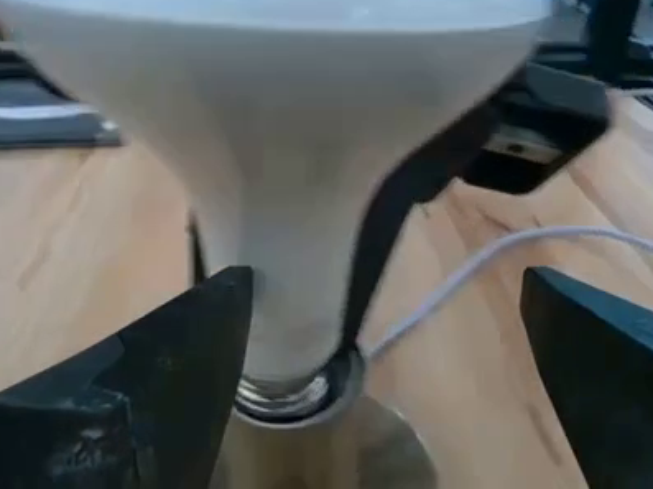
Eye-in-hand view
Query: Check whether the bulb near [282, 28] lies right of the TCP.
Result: no
